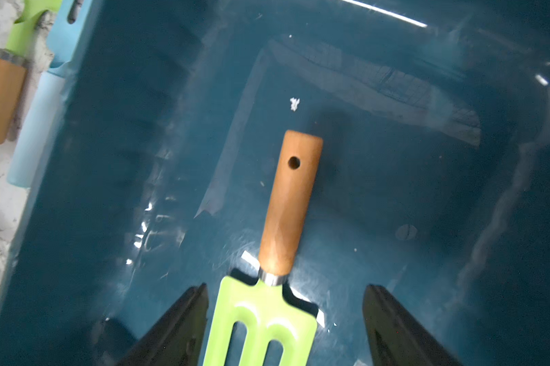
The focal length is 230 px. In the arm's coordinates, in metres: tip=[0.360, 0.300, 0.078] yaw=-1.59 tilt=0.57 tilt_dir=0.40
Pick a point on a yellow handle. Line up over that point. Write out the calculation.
Yellow handle: at (301, 146)
Where the gripper would land: (303, 256)
Offset right in the image ≈ 0.004 m
Offset up in the image ≈ 0.065 m
Image right, in the arm's axes = (cos(yaw), sin(yaw)) = (cos(-1.59), sin(-1.59)) = (-0.019, -1.000)
Image up, in the arm's axes = (-sin(yaw), cos(yaw)) = (1.000, -0.019)
Move = offset right × image right + offset up × image up = 0.004 × (-0.019, -1.000) + 0.065 × (1.000, -0.019) = (0.065, -0.005) m
Goal = tip + move = (0.360, 0.300) + (0.065, -0.005) = (0.425, 0.295) m
Length of the move = √(0.065² + (-0.005)²) = 0.065 m
Lined up before moving (within 0.02 m)? 0.065 ≥ 0.02, so no
